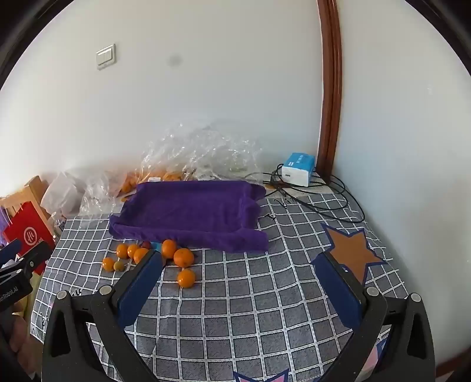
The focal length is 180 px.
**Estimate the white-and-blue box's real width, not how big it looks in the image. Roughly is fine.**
Around 4in across.

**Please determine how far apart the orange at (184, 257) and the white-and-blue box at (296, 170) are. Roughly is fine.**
roughly 16in

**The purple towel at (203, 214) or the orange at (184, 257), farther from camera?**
The farther one is the purple towel.

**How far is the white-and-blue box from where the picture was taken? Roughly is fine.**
Roughly 21in.

